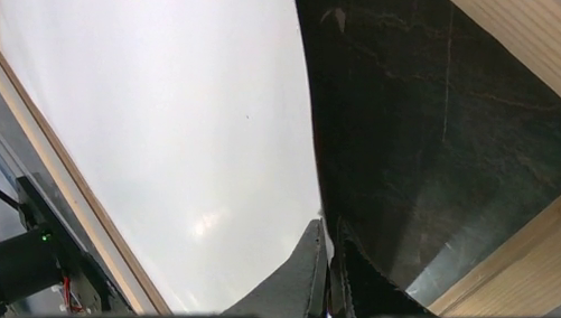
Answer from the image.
Guess how far the spot at pixel column 512, row 150 is from the lens. [cm] Number only.
Answer: 13.2
Depth order question: does the spot at pixel column 17, row 252 come after the spot at pixel column 475, row 194 going away from the camera?
Answer: yes
How far is the spot at pixel column 17, row 252 to the spot at pixel column 345, row 146, in cm? Number only.
Answer: 43.1
In terms of distance to the camera, which is greater: the spot at pixel column 127, row 22 or the spot at pixel column 430, row 63?
Answer: spot at pixel column 127, row 22
what depth is the spot at pixel column 345, row 146 at
[cm] Number only.
Answer: 18.1
Give the depth of the spot at pixel column 119, row 63 relative to the camera. [cm] Number only.
Answer: 30.2
